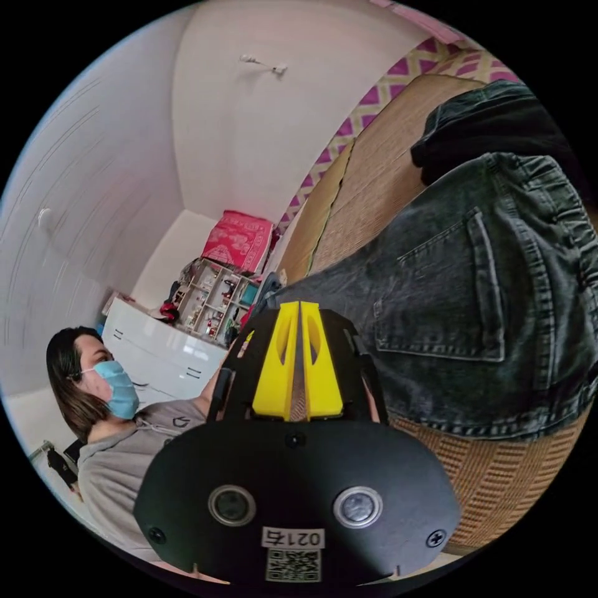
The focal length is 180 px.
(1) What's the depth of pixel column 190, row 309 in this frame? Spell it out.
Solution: two hundred fifty-four centimetres
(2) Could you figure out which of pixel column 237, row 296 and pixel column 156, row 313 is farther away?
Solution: pixel column 237, row 296
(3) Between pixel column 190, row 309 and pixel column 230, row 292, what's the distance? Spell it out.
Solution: seventy-two centimetres
